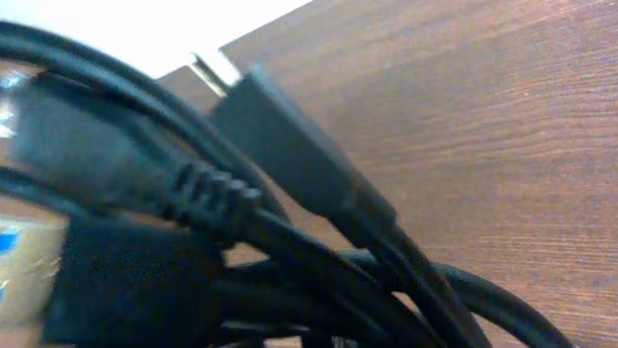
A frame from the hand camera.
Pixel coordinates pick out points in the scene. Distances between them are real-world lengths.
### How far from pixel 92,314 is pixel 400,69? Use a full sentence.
The distance of pixel 400,69 from pixel 92,314 is about 38.1 cm.

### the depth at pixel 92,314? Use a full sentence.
Pixel 92,314 sits 5.7 cm from the camera.

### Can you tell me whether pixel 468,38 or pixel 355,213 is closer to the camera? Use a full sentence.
Pixel 468,38 and pixel 355,213 differ in depth, and the closer of them is pixel 355,213.

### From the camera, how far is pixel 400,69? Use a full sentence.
Along the camera's viewing axis, pixel 400,69 is 40.3 cm out.

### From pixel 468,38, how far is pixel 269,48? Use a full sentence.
Measured point to point, pixel 468,38 and pixel 269,48 are 29.0 cm apart.

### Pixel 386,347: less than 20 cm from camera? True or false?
true

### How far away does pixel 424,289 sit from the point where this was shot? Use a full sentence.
The camera is separated from pixel 424,289 by 8.0 cm.

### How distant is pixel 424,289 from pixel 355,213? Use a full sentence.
The straight-line distance between pixel 355,213 and pixel 424,289 is 1.9 cm.

